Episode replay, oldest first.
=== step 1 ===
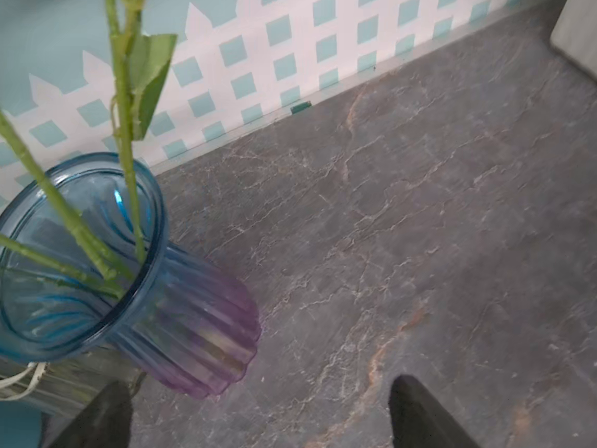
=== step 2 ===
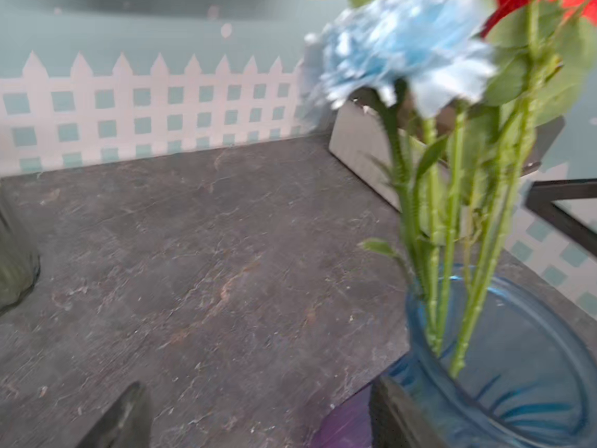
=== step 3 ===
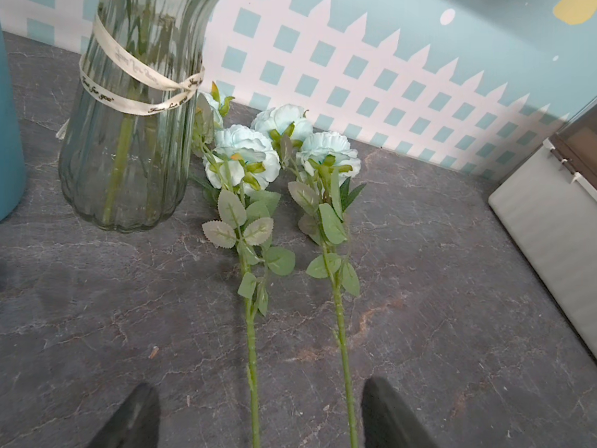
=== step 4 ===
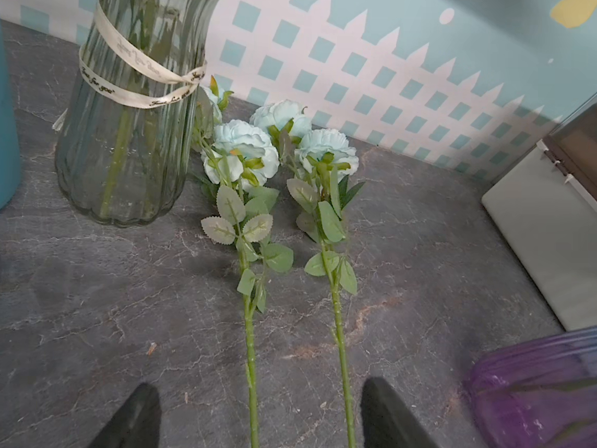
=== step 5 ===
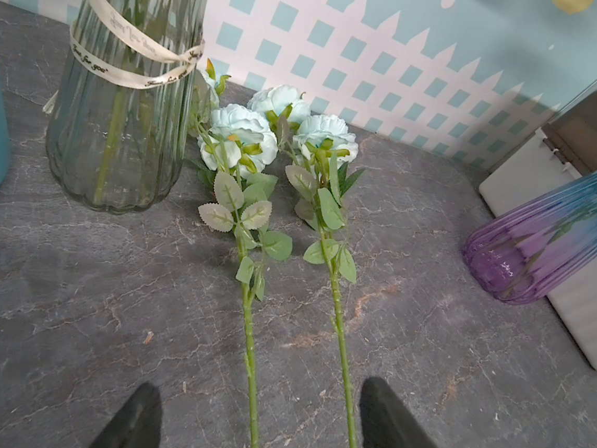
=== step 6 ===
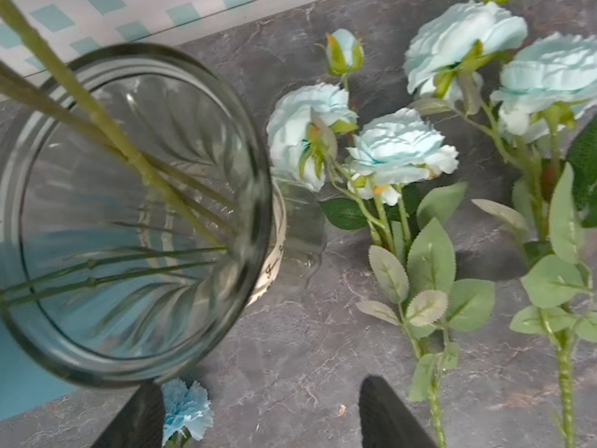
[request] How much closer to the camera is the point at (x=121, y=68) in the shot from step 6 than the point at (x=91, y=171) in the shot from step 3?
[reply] 4.8 inches
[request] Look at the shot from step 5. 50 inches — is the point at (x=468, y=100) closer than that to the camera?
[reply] Yes
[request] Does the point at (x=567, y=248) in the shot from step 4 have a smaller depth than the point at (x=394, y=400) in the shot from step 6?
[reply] No
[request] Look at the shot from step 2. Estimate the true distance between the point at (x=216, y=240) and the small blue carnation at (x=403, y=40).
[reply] 16.5 inches
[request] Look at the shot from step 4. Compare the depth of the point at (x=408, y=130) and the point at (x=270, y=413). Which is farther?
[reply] The point at (x=408, y=130)
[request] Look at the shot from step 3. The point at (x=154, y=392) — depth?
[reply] 3.6 inches
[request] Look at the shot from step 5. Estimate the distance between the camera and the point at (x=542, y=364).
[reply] 18.7 inches
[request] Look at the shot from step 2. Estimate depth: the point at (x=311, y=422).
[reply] 14.2 inches
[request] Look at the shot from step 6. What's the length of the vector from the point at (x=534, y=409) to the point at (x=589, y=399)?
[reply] 1.4 inches
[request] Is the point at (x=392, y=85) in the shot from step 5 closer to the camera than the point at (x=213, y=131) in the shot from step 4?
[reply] No
